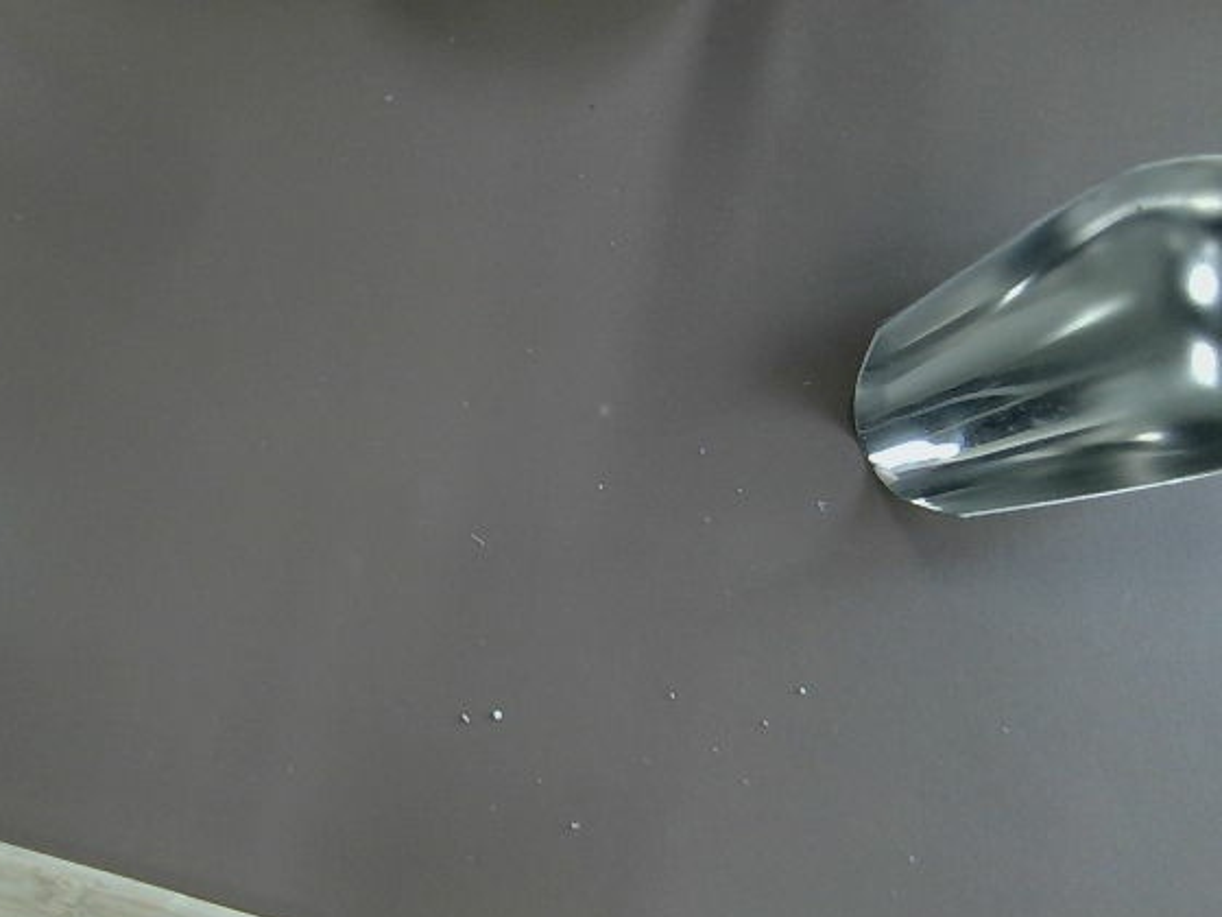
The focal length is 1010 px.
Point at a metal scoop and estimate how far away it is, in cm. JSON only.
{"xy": [1050, 370], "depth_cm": 32.3}
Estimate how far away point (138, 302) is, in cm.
38.7
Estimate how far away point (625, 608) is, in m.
0.35
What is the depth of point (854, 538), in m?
0.35
